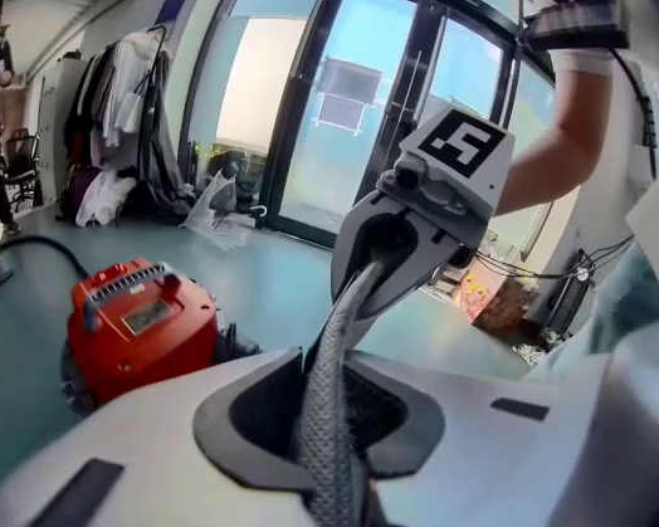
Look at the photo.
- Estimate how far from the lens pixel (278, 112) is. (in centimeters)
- 121.1 centimeters
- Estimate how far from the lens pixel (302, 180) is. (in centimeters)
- 149.8 centimeters
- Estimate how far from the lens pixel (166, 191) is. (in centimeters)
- 111.2 centimeters
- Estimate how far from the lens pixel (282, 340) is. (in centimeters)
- 79.0 centimeters
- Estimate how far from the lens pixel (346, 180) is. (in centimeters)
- 146.2 centimeters
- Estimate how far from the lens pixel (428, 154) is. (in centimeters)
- 13.7 centimeters
